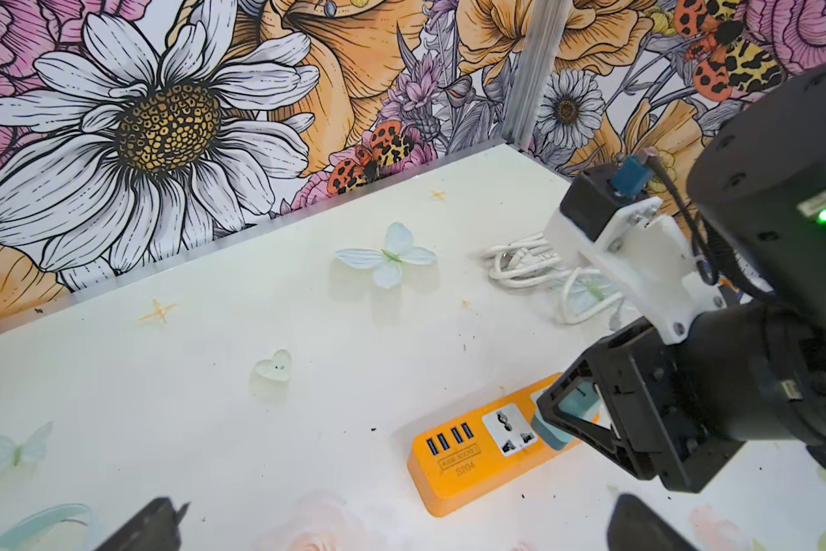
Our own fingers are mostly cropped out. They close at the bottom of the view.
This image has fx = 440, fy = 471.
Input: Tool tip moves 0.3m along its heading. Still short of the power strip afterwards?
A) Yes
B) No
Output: B
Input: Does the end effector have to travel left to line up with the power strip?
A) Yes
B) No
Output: B
